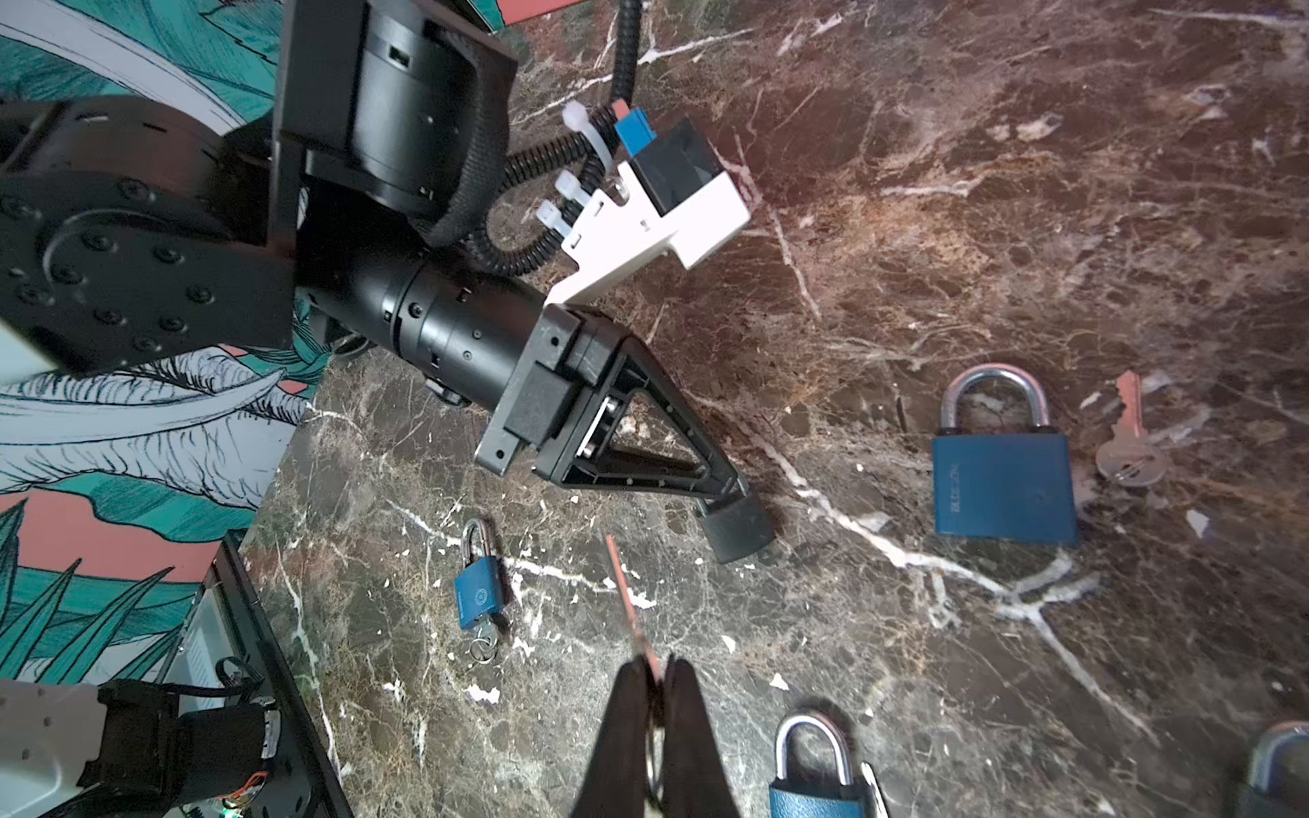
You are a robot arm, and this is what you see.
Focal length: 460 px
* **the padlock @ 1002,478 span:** 3 inches
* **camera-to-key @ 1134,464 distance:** 7 inches
